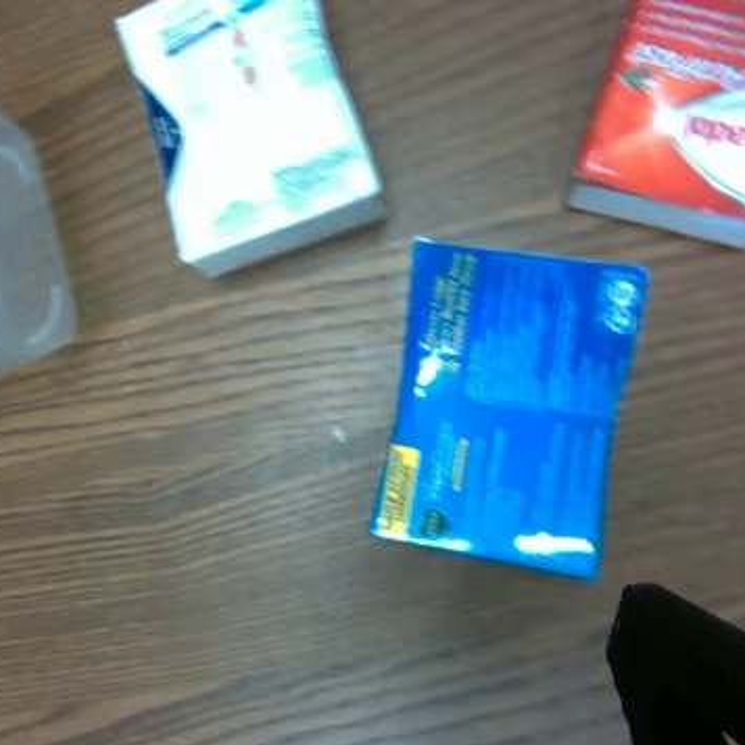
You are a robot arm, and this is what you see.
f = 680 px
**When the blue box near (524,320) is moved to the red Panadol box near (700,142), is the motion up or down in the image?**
up

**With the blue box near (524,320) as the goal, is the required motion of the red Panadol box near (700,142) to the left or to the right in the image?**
left

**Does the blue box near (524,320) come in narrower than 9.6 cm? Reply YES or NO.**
YES

